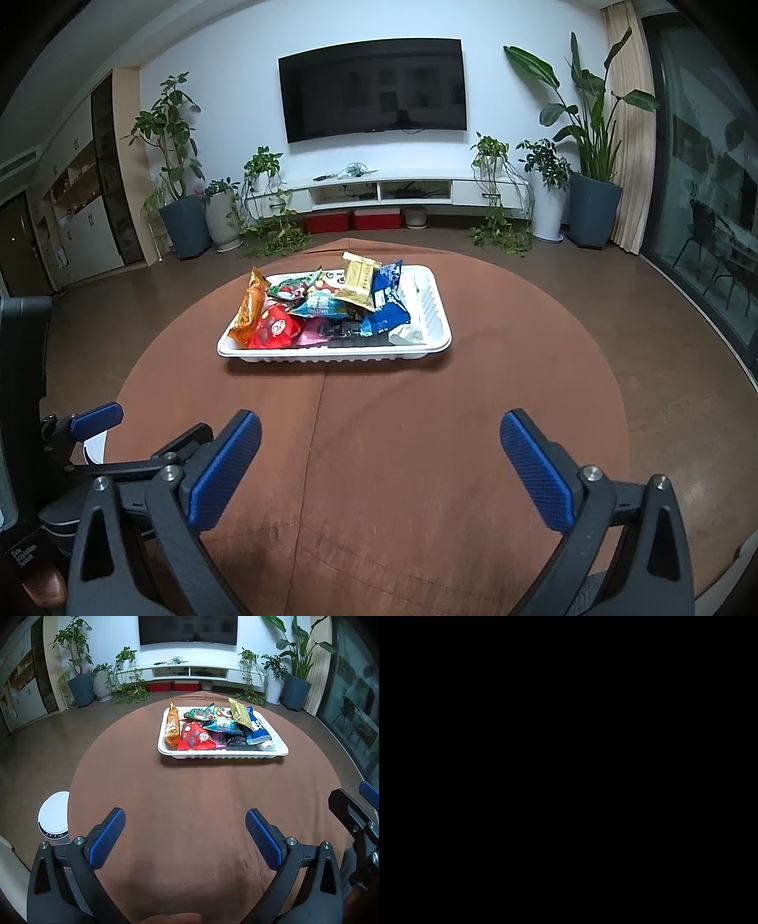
From the lens, the dark television at (372, 90) is about 1.61 metres away.
In this image, the depth of the spot at (187, 136) is roughly 1.60 metres.
Seen from the camera, of the spot at (163, 513) and the spot at (445, 207) the further one is the spot at (445, 207).
From the dark television at (372, 90) to the low white cabinet at (403, 188) it is 0.83 metres.
Relative to the camera, the low white cabinet at (403, 188) sits at a depth of 2.01 metres.
